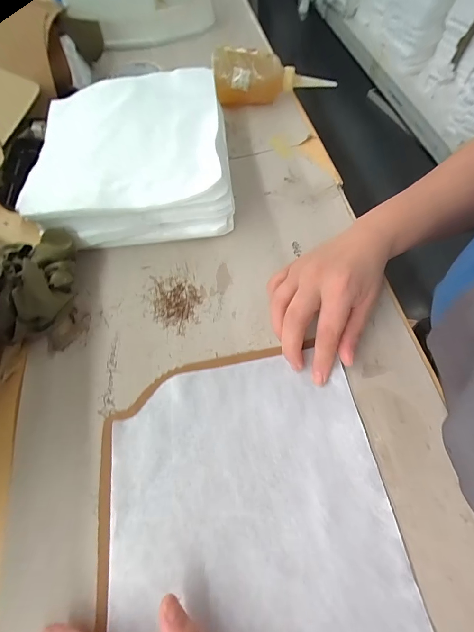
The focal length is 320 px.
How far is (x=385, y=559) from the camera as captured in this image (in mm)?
228

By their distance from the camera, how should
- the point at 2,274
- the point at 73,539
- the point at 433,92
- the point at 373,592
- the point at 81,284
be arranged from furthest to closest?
the point at 433,92, the point at 81,284, the point at 2,274, the point at 73,539, the point at 373,592

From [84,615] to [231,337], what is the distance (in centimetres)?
22.8

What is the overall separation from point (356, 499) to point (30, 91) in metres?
0.588

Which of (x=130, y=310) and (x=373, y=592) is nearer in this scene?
(x=373, y=592)

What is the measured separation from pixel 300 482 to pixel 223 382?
0.103 meters

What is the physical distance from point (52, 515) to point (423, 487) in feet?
0.958

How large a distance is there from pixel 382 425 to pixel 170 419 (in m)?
0.179

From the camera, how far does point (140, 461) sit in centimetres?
26.9

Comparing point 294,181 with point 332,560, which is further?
point 294,181

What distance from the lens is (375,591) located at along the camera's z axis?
220 millimetres

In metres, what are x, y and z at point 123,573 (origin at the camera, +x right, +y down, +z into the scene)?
(-0.082, 0.186, 0.233)

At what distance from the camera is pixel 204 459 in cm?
26.6

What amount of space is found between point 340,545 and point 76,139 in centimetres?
47.6

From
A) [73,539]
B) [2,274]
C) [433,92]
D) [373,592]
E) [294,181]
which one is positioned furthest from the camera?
[433,92]

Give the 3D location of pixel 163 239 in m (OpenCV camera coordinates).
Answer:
(-0.084, -0.088, 0.370)

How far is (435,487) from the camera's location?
0.247 meters

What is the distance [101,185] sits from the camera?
33.9 centimetres

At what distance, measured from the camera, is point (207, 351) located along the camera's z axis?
0.311 metres

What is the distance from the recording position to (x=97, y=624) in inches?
8.52

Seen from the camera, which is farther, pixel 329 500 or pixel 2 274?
pixel 2 274

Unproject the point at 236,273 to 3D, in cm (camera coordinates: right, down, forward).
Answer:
(0.0, -4.6, 34.9)

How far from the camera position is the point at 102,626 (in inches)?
8.52
